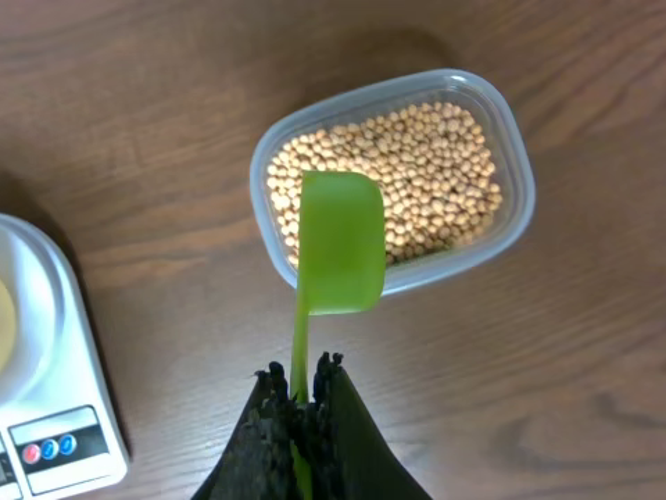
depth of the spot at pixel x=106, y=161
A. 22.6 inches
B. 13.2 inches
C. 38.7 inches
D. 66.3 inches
B. 13.2 inches

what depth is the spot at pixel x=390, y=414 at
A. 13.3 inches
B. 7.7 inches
A. 13.3 inches

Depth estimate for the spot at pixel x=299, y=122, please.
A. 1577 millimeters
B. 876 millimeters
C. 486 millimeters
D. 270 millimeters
D. 270 millimeters

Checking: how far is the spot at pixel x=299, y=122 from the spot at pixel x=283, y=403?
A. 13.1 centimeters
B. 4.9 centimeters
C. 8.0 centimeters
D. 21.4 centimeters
D. 21.4 centimeters

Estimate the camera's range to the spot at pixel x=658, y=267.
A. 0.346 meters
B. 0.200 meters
A. 0.346 meters

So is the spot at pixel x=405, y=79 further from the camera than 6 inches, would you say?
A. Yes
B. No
A. Yes

